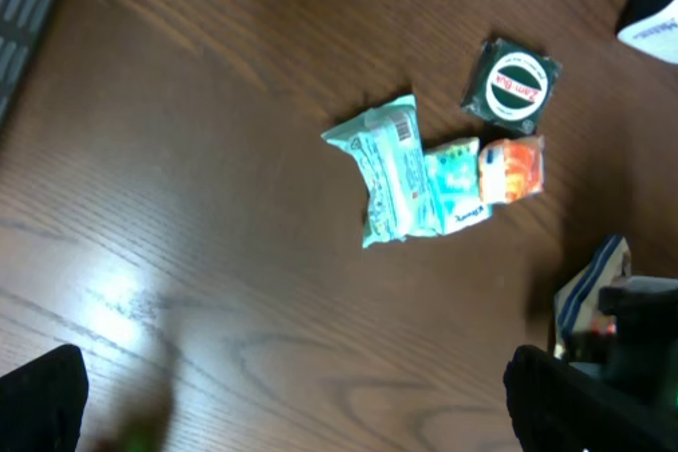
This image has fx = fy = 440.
- the snack bag at x=511, y=157 horizontal offset from tool tip: 17.8 centimetres right
- L/R offset from the fingertips to the teal packet at x=377, y=137: 6.8 centimetres right
- TCP to the teal packet at x=377, y=137 along tool axis: 27.0 centimetres
- TCP approach offset of the snack bag at x=511, y=157: 26.9 centimetres
